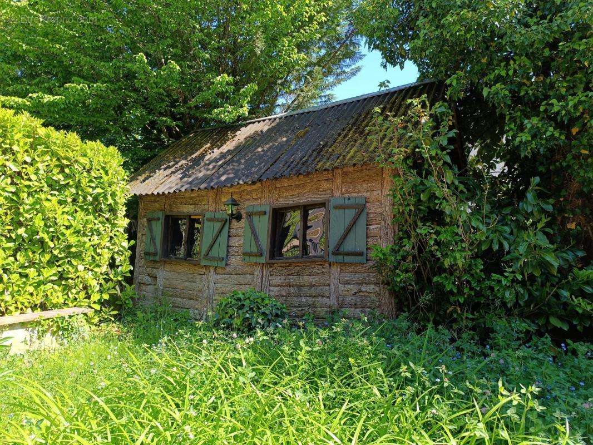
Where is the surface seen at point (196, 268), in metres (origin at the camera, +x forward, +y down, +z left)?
(8.55, 0.99, 2.16)

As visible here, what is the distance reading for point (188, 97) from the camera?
1146 cm

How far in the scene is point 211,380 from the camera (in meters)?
2.95

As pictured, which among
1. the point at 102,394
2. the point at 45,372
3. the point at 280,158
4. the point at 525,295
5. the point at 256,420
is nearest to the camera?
the point at 256,420

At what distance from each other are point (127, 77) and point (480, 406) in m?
11.5

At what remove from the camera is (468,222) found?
517 centimetres

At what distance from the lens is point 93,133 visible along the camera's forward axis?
1105 cm

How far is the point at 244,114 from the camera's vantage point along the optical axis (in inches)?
415

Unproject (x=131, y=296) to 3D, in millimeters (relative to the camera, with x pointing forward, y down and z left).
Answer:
(7320, 1355, 3032)

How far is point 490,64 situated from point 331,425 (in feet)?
17.9

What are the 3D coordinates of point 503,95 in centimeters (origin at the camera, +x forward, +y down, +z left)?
(546, -174, -284)

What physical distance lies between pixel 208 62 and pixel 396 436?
11.3 m

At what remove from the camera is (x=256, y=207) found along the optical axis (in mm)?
7672

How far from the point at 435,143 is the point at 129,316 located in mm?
5976

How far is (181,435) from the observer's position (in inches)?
90.7

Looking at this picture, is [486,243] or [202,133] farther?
[202,133]

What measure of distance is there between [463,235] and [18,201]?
593 cm

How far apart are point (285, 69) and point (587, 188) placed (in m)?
8.55

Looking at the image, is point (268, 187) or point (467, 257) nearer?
point (467, 257)

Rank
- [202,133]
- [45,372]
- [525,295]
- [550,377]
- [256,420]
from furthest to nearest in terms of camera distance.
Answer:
1. [202,133]
2. [525,295]
3. [45,372]
4. [550,377]
5. [256,420]

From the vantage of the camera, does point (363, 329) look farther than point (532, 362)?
Yes

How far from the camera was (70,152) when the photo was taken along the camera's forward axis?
6.05 m

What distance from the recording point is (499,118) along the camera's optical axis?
22.1 feet
